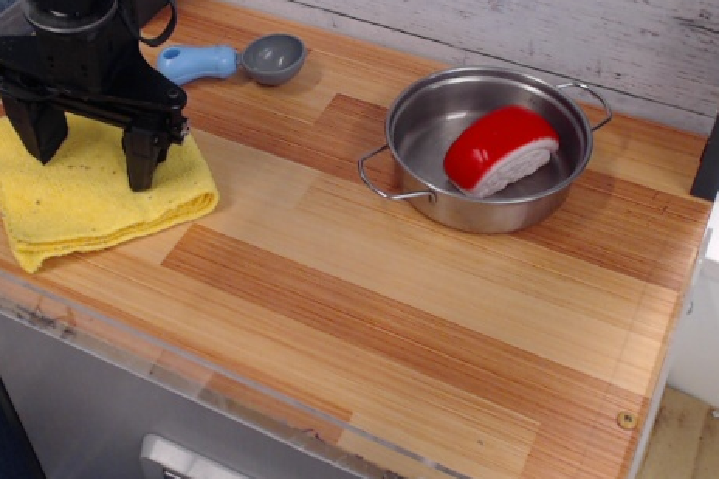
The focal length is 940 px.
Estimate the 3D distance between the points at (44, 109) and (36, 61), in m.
0.039
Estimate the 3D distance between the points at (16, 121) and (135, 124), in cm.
6.8
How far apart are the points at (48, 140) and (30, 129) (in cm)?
2.3
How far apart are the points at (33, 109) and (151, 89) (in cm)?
6.8
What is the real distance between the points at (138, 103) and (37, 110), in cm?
6.7
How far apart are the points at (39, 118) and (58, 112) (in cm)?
2.0
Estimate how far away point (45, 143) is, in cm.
49.0
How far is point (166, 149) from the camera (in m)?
0.487
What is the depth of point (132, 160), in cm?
46.2
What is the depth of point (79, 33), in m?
0.398
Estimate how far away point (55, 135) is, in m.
0.499
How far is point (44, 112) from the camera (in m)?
0.478
